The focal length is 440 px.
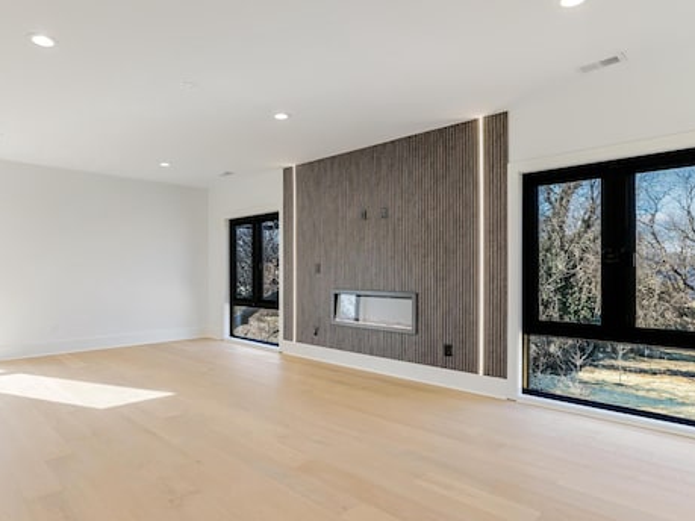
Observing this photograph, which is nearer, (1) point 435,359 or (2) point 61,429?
(2) point 61,429

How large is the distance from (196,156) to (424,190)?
2.86 meters

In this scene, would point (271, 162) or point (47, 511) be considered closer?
point (47, 511)

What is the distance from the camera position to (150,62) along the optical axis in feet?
9.74

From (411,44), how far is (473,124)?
5.47 ft

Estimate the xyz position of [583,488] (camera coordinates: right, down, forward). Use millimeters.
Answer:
(1227, 1203, 2426)

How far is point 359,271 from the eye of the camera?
17.3ft

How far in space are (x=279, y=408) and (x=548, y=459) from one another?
1954 millimetres

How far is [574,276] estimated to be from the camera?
386cm

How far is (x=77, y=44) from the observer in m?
2.66

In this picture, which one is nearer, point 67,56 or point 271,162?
point 67,56

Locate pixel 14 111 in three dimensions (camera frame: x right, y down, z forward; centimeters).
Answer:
(-297, -133, 368)

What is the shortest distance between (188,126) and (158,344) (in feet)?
12.2

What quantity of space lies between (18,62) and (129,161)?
279 cm

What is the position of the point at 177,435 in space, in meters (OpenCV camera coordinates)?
(-1.17, 1.20, 2.88)

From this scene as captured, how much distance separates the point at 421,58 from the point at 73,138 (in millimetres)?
3714

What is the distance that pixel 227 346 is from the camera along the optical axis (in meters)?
6.58

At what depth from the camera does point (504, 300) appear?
411 cm

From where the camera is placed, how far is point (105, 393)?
383 centimetres

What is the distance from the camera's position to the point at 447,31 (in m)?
2.80

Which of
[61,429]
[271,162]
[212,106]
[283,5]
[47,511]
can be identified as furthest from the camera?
[271,162]

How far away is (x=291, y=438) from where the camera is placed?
9.59 feet

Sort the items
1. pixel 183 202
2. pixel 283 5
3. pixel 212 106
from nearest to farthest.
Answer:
pixel 283 5 → pixel 212 106 → pixel 183 202
